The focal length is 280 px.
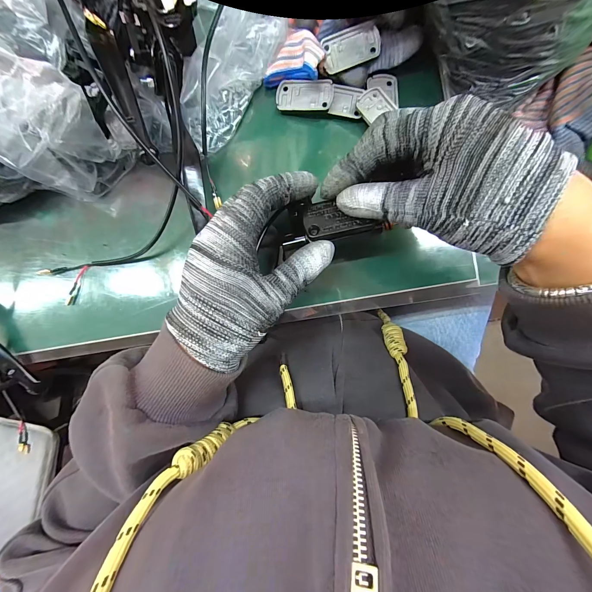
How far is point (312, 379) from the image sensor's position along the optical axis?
0.256m

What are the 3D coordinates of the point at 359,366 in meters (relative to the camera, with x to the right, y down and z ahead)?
(0.062, 0.069, 0.272)

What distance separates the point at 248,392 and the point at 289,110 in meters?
0.270

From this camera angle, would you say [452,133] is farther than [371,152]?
No

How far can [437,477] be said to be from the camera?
5.50 inches

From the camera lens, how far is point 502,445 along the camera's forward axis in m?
0.157

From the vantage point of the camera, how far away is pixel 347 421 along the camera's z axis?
170 mm

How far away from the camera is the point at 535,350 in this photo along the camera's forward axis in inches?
7.50

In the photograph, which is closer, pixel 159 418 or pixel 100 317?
pixel 159 418

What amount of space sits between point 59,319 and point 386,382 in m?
0.309

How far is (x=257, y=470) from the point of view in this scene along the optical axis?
153 millimetres

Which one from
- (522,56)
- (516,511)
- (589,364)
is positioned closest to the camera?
(516,511)

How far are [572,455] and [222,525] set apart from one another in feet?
0.852

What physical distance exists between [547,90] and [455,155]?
0.206 m

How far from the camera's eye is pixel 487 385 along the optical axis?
0.447 m

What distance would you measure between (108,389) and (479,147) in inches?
10.24

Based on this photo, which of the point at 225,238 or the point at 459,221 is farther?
the point at 225,238

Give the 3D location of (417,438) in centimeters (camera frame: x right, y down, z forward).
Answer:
(7.0, 8.2, 16.0)

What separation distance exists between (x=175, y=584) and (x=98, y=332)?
212 mm

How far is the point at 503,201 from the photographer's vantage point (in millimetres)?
133

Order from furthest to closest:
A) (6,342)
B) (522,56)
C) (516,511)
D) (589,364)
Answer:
(6,342) > (522,56) > (589,364) > (516,511)

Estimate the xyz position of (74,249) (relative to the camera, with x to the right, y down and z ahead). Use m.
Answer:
(-0.204, -0.043, 0.256)

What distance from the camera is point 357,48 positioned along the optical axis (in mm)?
244
